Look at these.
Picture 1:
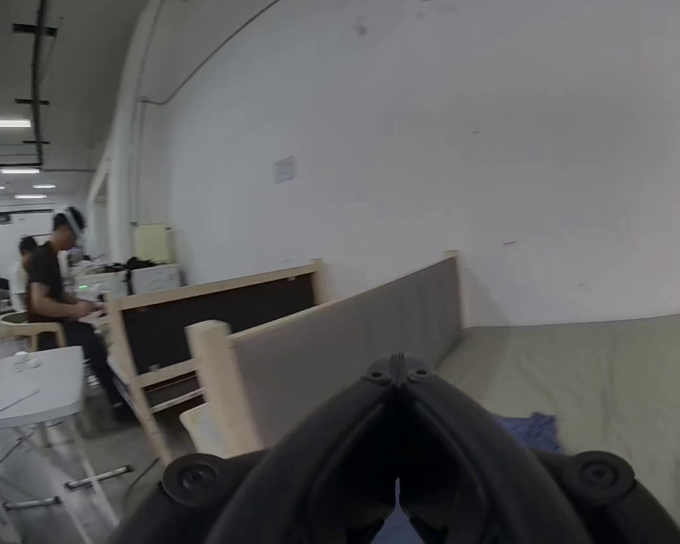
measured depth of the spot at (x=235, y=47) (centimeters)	227.2
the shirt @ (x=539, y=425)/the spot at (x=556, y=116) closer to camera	shirt @ (x=539, y=425)
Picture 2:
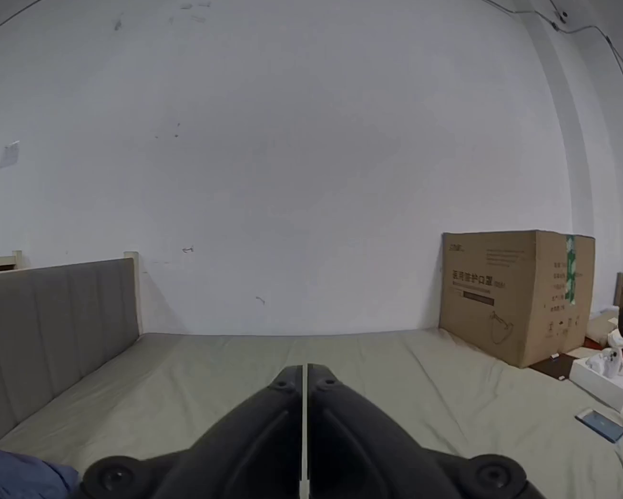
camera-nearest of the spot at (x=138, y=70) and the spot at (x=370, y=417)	spot at (x=370, y=417)
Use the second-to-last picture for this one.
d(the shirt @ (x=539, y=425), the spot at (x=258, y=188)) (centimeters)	221.5
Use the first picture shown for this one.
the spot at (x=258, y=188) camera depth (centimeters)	216.7
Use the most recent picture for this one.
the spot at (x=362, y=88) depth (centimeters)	124.6
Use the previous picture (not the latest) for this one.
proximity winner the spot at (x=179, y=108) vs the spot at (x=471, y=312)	spot at (x=471, y=312)
